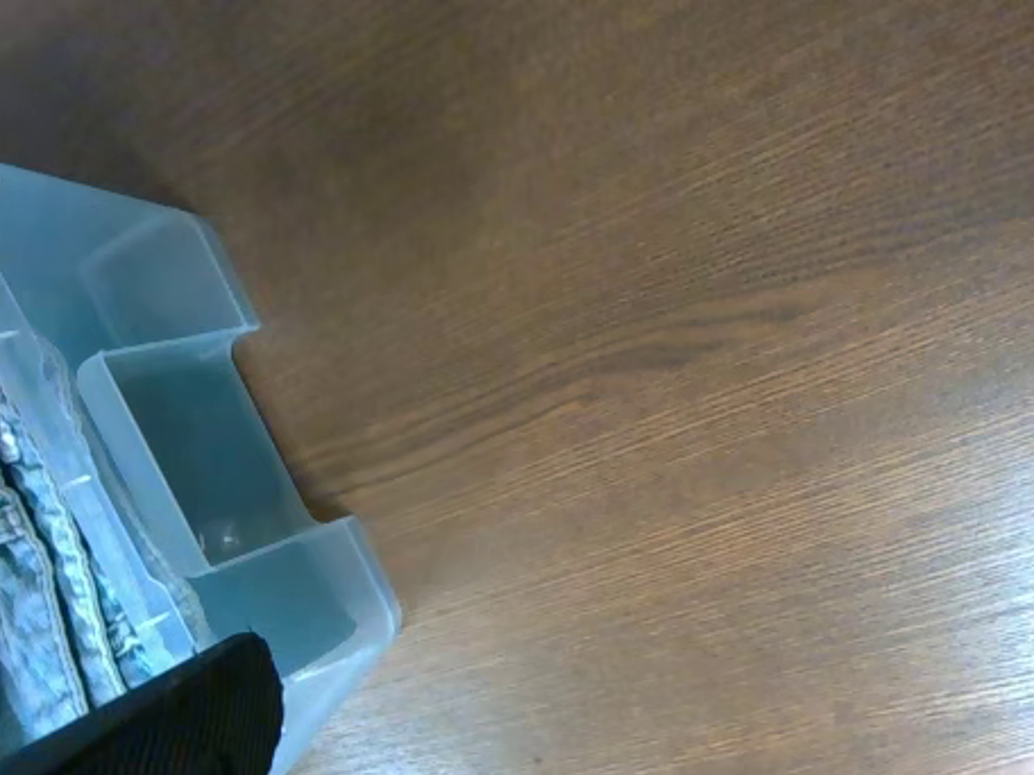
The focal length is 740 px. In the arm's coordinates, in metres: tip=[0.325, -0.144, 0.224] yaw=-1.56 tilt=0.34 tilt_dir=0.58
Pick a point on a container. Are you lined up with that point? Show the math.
Container: at (87, 268)
Where the gripper would land: (731, 410)
Gap right in the picture ≈ -0.316 m
Gap up in the picture ≈ 0.063 m
Picture right, in the arm's axes = (cos(yaw), sin(yaw)) = (cos(-1.56), sin(-1.56)) = (0.011, -1.000)
Picture up, in the arm's axes = (-sin(yaw), cos(yaw)) = (1.000, 0.011)
Move = gap right * picture right + gap up * picture up = -0.316 * (0.011, -1.000) + 0.063 * (1.000, 0.011) = (0.060, 0.317) m
New position = tip + move = (0.325, -0.144) + (0.060, 0.317) = (0.385, 0.173) m
Distance to move = sqrt(0.060^2 + 0.317^2) = 0.323 m
Lined up (within 0.02 m)? 0.323 >= 0.02, so no
